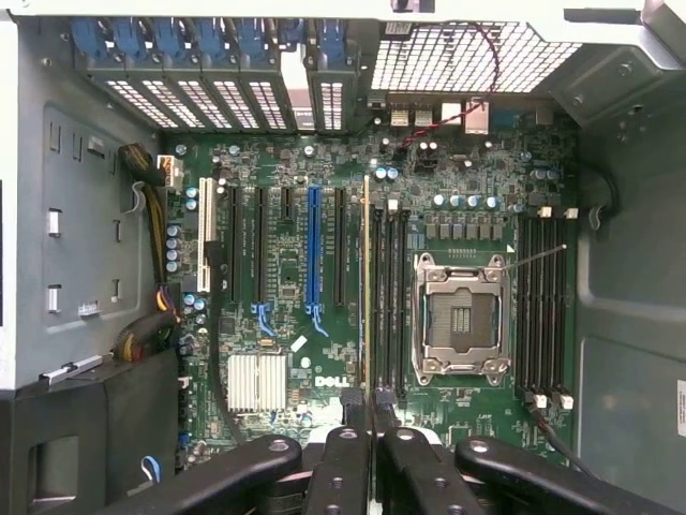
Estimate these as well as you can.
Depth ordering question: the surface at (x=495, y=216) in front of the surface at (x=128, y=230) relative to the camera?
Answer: No.
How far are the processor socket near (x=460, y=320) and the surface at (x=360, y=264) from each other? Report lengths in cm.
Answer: About 8.9 centimetres.
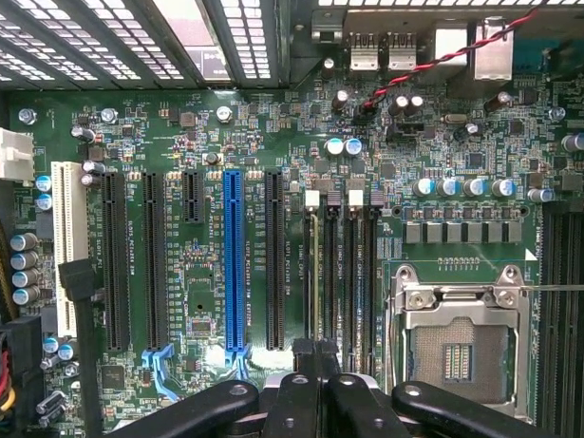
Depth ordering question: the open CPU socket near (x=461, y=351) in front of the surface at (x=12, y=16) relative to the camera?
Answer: No.
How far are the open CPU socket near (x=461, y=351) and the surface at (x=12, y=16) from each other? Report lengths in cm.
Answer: About 23.5 centimetres.
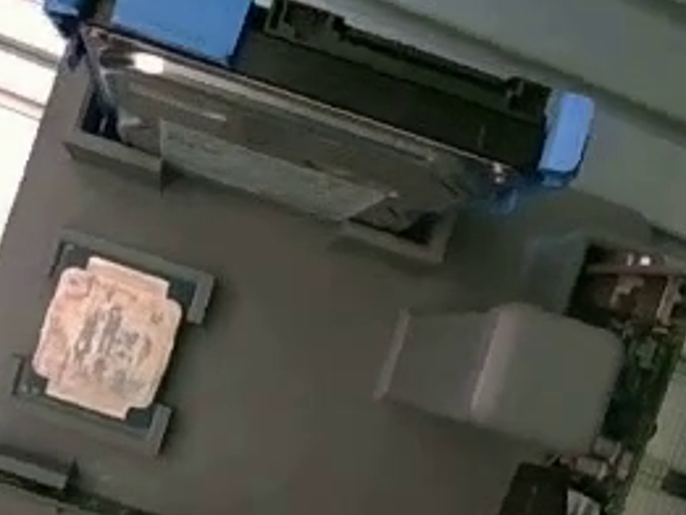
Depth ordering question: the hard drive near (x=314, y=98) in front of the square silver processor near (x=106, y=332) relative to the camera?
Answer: Yes.
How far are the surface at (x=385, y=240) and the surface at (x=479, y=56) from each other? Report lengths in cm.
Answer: About 9.3 centimetres.
